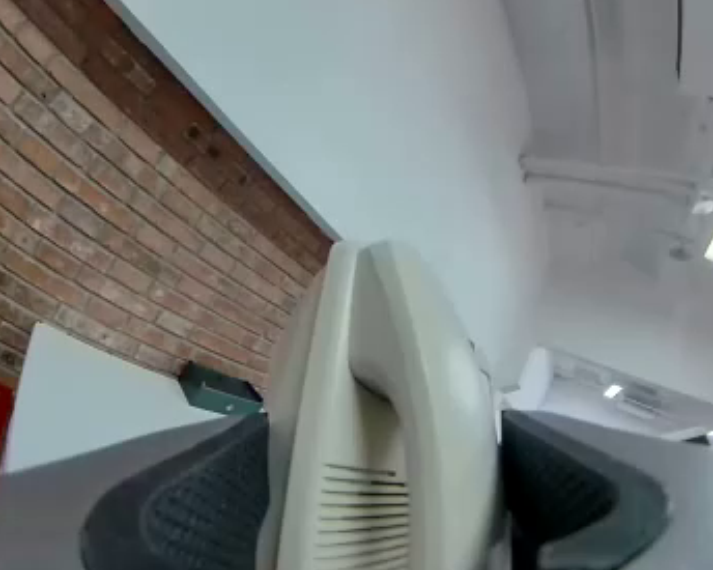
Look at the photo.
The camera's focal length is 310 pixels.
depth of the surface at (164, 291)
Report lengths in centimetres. Around 84.1cm.
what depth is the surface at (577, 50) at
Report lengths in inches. Around 51.5in.
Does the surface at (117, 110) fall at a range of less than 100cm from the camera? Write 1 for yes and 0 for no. 1
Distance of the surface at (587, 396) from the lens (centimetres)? Around 478.6cm.
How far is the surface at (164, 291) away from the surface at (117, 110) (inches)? Around 19.5in.
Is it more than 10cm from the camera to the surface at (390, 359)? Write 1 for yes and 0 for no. 0
